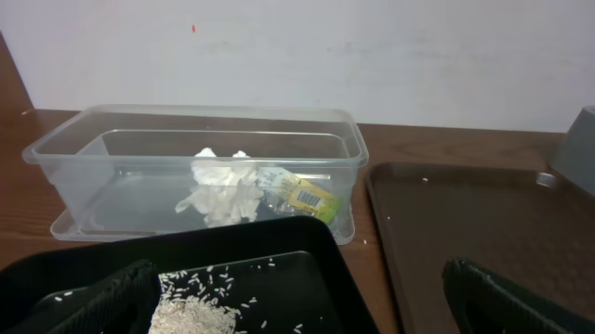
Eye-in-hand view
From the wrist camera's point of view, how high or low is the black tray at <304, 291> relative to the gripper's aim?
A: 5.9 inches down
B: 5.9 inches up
A
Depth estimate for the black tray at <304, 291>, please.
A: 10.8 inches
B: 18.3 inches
A
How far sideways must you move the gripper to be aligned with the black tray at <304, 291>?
0.2 inches to the right
